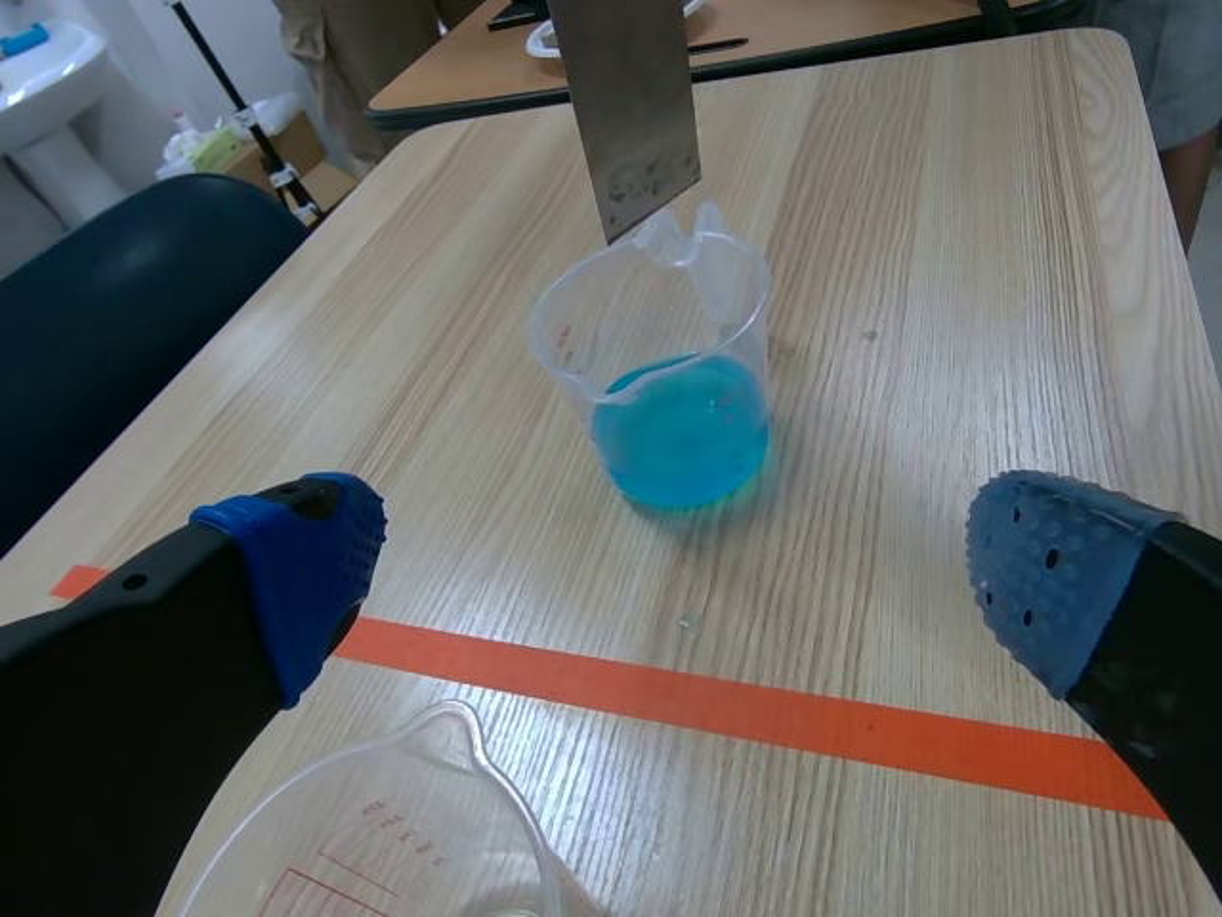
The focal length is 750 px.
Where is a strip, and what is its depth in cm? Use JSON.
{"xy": [1051, 765], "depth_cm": 22.0}
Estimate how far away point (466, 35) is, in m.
0.918
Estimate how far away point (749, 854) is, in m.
0.226
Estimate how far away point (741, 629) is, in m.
0.278
